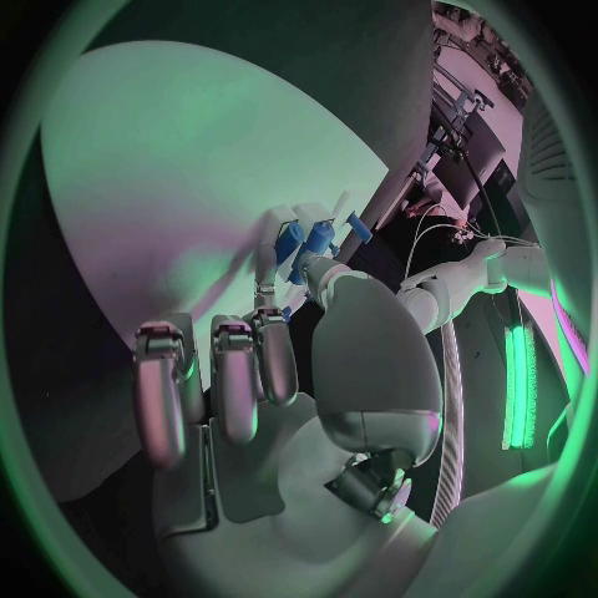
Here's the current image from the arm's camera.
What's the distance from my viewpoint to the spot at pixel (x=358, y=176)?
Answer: 6.6in.
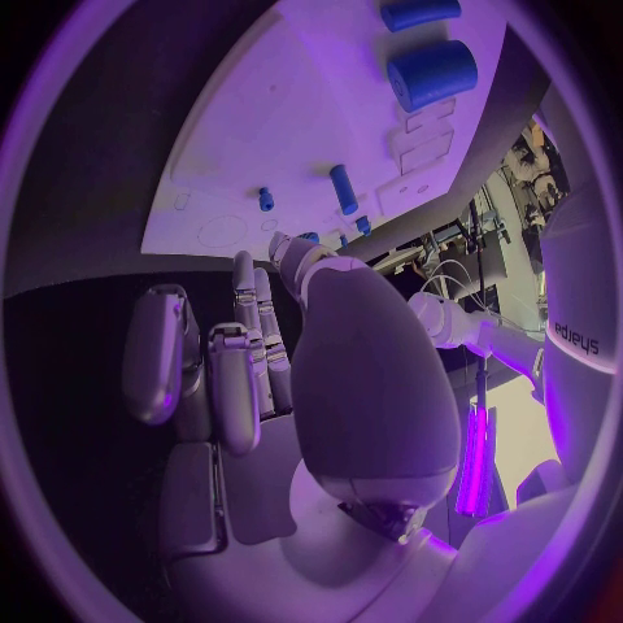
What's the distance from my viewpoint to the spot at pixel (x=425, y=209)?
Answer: 14.1in.
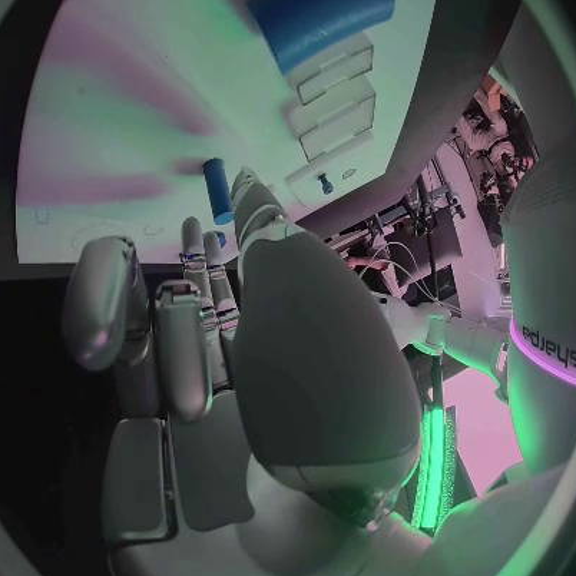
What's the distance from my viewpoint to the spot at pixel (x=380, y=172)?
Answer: 11.8in.
